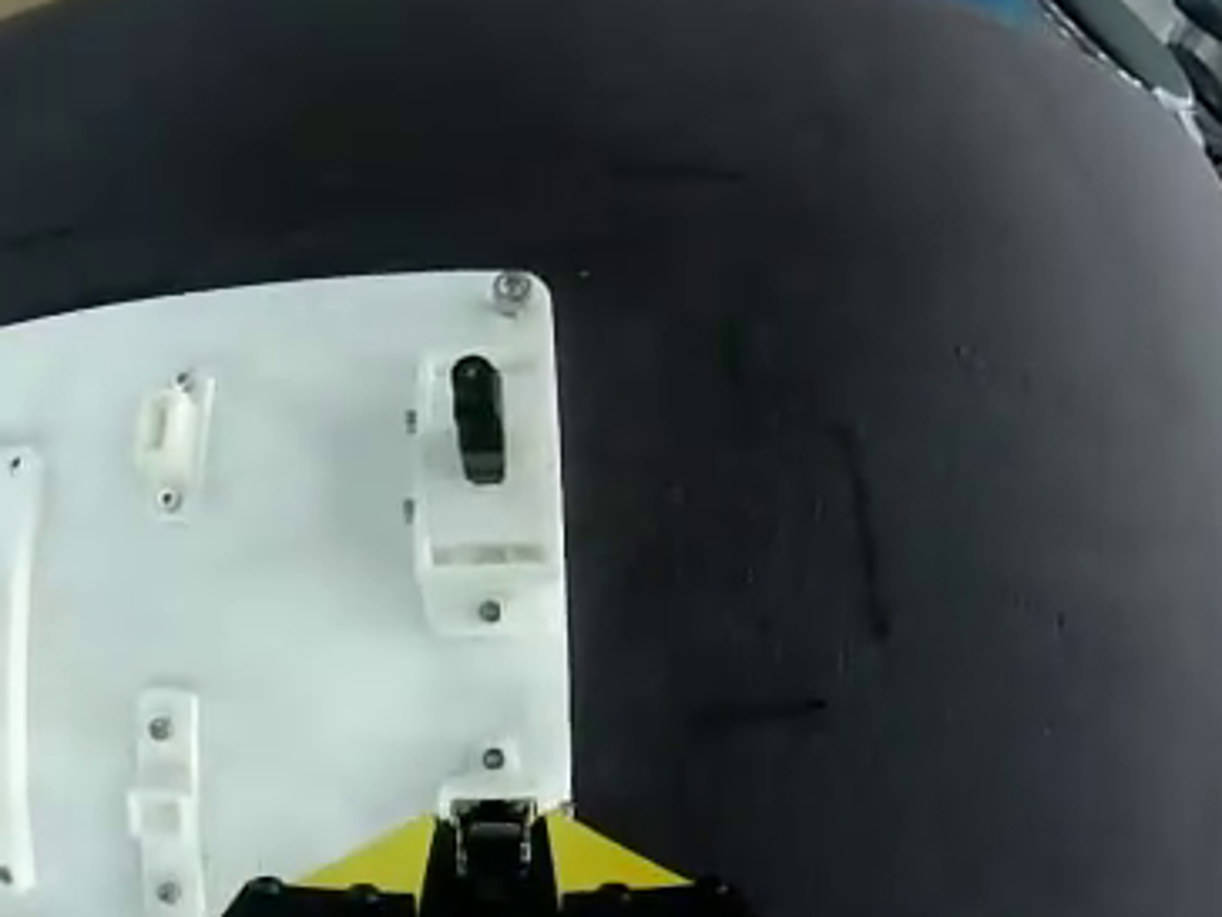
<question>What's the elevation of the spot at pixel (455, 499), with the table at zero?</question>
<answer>28 millimeters</answer>
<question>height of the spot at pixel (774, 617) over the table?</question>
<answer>0 millimeters</answer>
